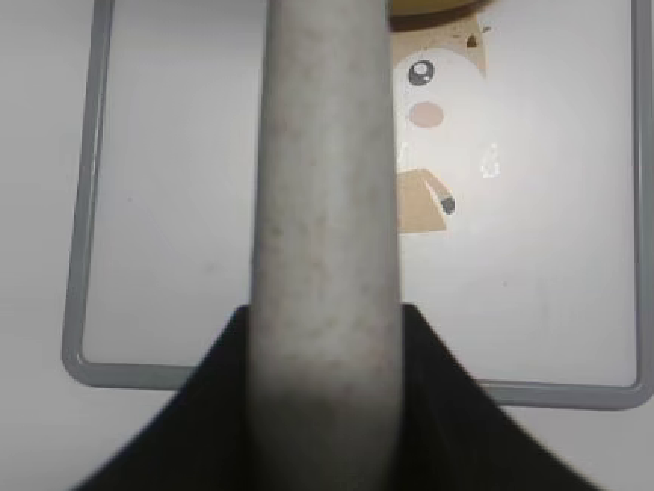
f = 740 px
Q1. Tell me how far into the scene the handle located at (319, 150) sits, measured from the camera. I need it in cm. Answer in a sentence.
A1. Seen from the camera, the handle located at (319, 150) lies at a depth of 8.4 cm.

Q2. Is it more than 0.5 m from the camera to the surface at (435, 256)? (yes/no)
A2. No.

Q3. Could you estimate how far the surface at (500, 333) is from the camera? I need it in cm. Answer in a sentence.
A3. The camera sees the surface at (500, 333) at a depth of 28.4 cm.

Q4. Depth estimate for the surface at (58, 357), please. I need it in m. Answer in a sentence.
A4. The camera is separated from the surface at (58, 357) by 0.296 m.

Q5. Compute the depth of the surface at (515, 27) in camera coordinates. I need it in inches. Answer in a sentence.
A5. The distance between the lens and the surface at (515, 27) is 11.5 in.

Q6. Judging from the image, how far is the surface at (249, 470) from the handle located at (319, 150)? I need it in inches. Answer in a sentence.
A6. A straight line from the surface at (249, 470) to the handle located at (319, 150) would be 1.5 in long.

